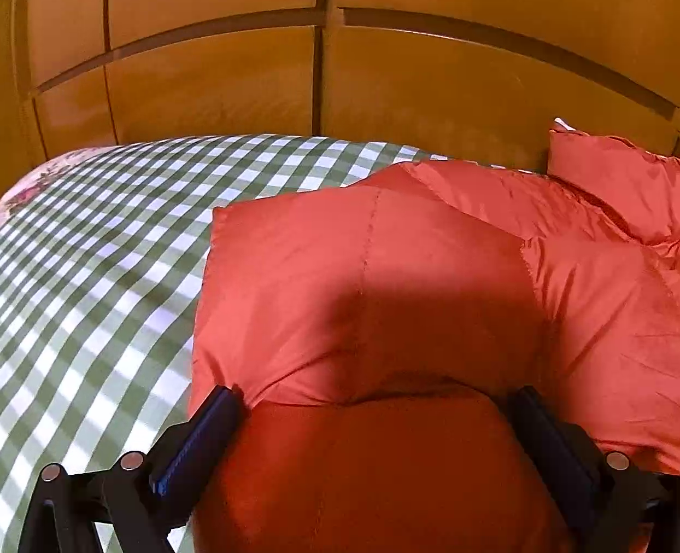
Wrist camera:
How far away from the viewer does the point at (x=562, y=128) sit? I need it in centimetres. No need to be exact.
around 24 centimetres
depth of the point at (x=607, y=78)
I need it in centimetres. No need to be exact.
around 20 centimetres
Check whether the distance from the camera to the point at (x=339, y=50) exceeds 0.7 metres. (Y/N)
N
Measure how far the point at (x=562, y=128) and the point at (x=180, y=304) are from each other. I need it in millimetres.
around 338 millimetres
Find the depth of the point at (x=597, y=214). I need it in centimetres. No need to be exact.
around 20 centimetres
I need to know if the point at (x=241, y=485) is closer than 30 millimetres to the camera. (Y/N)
N
